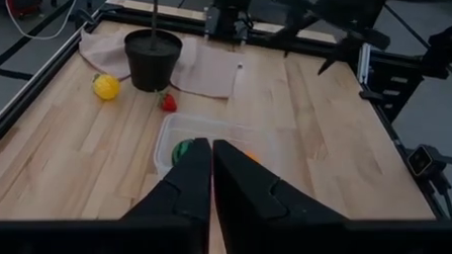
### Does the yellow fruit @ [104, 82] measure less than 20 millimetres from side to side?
Nope

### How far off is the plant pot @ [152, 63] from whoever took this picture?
648 millimetres

